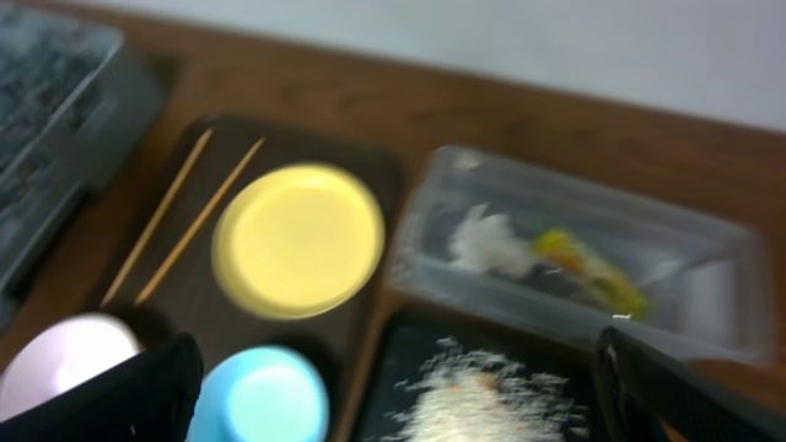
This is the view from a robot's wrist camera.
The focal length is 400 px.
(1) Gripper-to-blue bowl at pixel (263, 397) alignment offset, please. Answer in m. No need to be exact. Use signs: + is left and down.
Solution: 0.12, 0.25
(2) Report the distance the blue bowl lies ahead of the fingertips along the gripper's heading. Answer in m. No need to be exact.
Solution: 0.21
